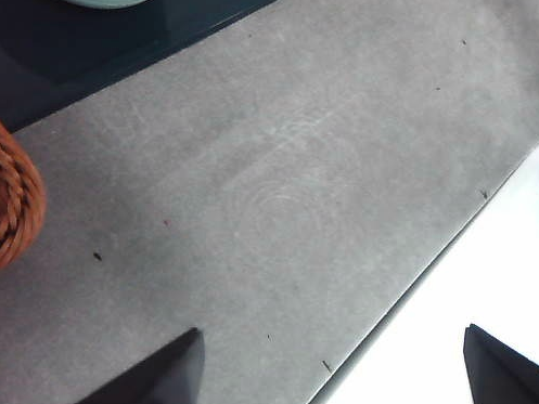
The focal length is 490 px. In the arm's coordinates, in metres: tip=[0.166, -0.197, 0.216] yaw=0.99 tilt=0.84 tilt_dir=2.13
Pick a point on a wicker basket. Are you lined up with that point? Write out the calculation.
Wicker basket: pixel (13, 193)
Going straight down, the gripper lands at: (195, 388)
Offset right in the image: about -0.100 m
Offset up in the image: about 0.076 m
Image right, in the arm's axes = (cos(yaw), sin(yaw)) = (cos(0.99), sin(0.99)) = (0.549, 0.836)
Image up, in the arm's axes = (-sin(yaw), cos(yaw)) = (-0.836, 0.549)
Move = offset right * image right + offset up * image up = -0.100 * (0.549, 0.836) + 0.076 * (-0.836, 0.549) = (-0.118, -0.042) m
Goal = tip + move = (0.166, -0.197) + (-0.118, -0.042) = (0.048, -0.239) m
Length of the move = sqrt((-0.118)^2 + (-0.042)^2) = 0.125 m
Lined up (within 0.02 m)? 0.125 >= 0.02, so no
